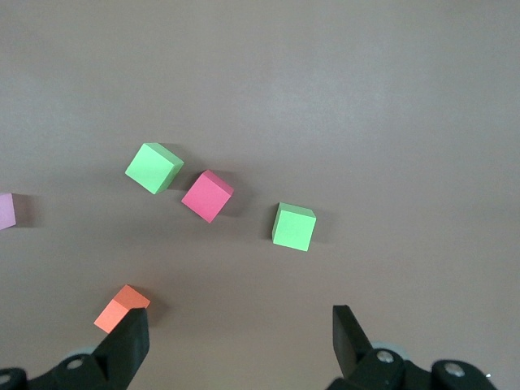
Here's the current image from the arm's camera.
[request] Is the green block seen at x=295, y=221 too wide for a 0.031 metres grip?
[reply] Yes
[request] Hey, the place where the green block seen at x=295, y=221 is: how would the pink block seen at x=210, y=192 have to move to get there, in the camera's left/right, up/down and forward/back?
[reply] 0.139 metres to the right, 0.047 metres down, 0.015 metres forward
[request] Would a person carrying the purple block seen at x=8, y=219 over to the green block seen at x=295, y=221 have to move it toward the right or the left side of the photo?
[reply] Right
